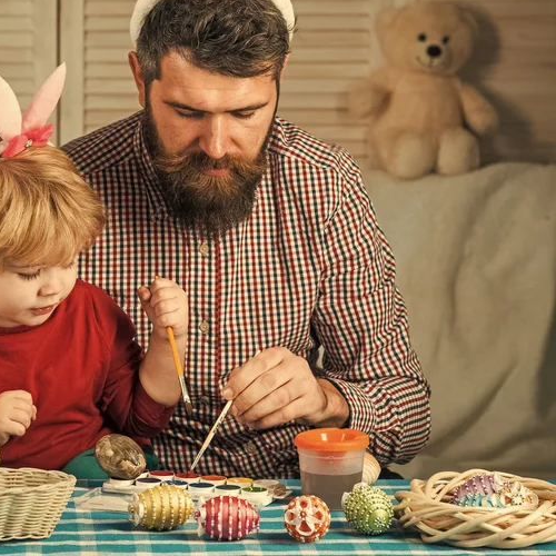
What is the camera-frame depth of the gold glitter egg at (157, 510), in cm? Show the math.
Opposite edges: (128, 507), (193, 507)
Real size across the line of sight ≈ 6.2 cm
Size in the image = 193 - 128 = 65 px
Focal length ≈ 2290 px
Depth = focal length * real size / size in the image = 2290 * 6.2 / 65 = 218.4 cm
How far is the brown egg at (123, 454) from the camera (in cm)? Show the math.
Opposite edges: (94, 456), (145, 456)
Real size across the line of sight ≈ 5.1 cm
Size in the image = 145 - 94 = 51 px
Depth = focal length * real size / size in the image = 2290 * 5.1 / 51 = 229.0 cm
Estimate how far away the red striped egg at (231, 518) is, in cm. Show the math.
Opposite edges: (196, 518), (259, 518)
Real size across the line of sight ≈ 6.0 cm
Size in the image = 259 - 196 = 63 px
Depth = focal length * real size / size in the image = 2290 * 6.0 / 63 = 218.1 cm
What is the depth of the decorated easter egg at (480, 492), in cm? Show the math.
Opposite edges: (454, 489), (502, 489)
Real size across the line of sight ≈ 4.5 cm
Size in the image = 502 - 454 = 48 px
Depth = focal length * real size / size in the image = 2290 * 4.5 / 48 = 214.7 cm
